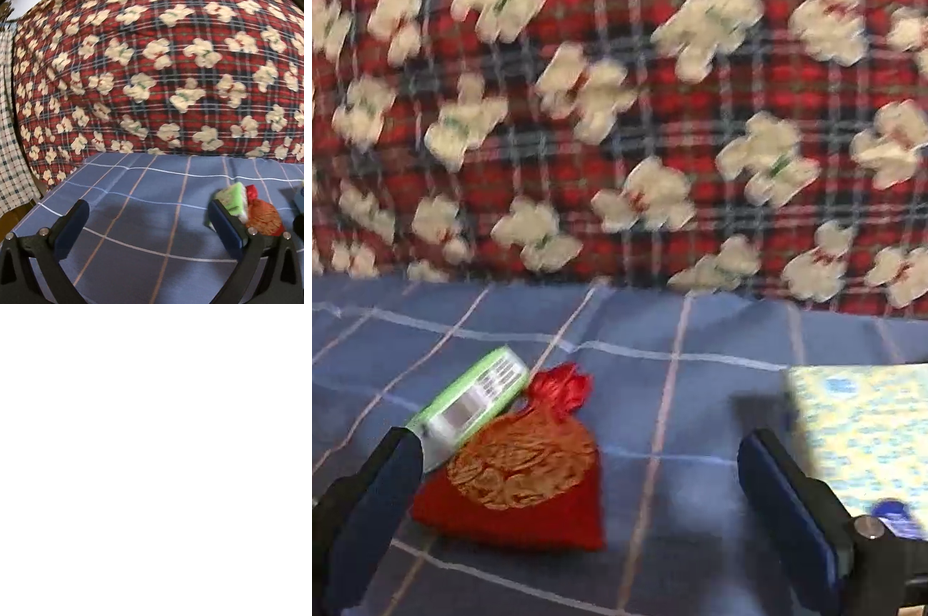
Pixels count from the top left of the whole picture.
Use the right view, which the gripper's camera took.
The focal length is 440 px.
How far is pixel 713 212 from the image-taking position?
13.24 inches

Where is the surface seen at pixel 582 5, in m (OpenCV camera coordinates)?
(-0.022, -0.217, 0.261)

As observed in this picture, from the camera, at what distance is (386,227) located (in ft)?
1.319

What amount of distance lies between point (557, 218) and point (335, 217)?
0.279 metres

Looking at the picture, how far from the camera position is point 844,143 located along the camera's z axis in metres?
0.290

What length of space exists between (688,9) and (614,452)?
29.1 cm

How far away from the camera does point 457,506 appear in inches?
6.23

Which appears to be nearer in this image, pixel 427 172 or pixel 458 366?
pixel 458 366

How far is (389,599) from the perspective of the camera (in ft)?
0.442

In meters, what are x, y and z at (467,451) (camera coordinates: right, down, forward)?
(-0.066, 0.063, 0.177)

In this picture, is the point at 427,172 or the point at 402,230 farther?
the point at 402,230

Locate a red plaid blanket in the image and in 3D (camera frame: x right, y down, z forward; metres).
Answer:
(645, 35), at (0.023, -0.193, 0.269)

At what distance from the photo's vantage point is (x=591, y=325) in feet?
1.109

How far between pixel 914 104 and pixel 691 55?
183 millimetres

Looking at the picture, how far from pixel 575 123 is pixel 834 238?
22.9 centimetres

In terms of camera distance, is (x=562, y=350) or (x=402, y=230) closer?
(x=562, y=350)

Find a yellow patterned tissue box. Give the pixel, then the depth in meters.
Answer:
[902, 450], 0.144 meters

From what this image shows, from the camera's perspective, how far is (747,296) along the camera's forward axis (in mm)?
378

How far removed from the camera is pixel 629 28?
10.53 inches
